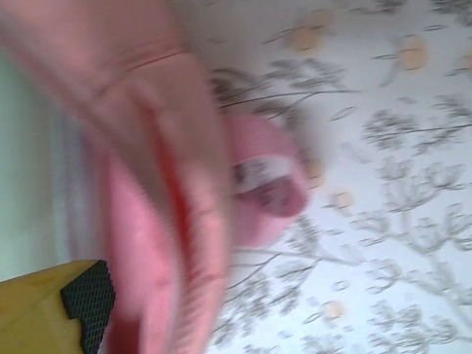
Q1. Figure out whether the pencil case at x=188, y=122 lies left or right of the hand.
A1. left

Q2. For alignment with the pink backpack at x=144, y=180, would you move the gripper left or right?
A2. left

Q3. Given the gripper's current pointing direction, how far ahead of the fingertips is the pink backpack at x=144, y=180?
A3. about 3.2 cm

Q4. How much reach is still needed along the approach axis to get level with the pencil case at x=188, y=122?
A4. about 5.1 cm

